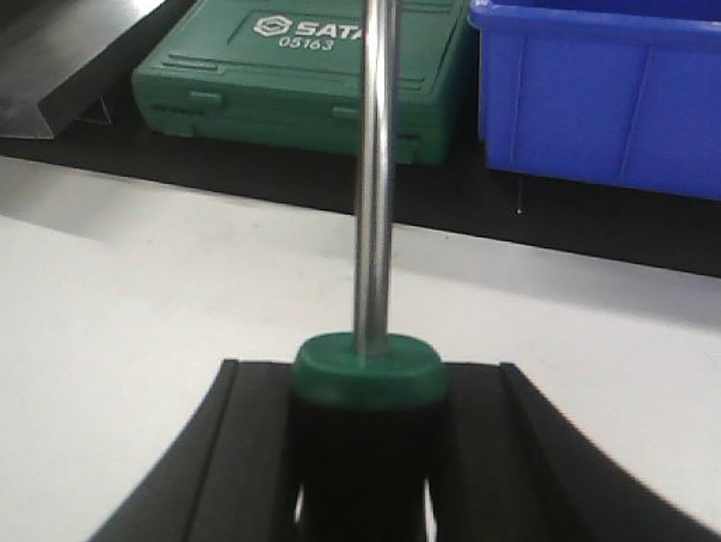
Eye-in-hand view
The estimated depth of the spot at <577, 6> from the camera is 85.1cm.
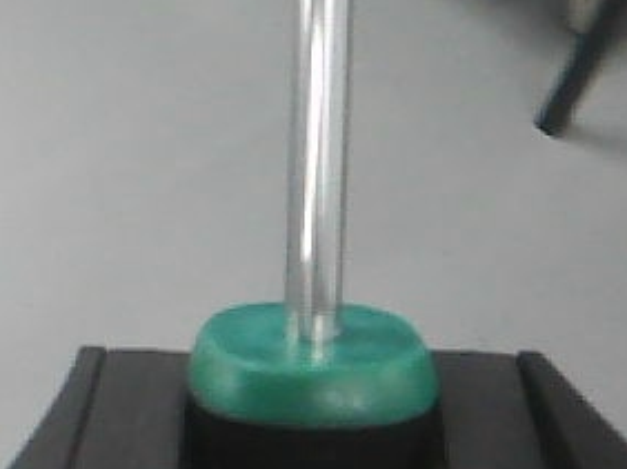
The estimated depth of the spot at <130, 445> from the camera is 10.0cm.
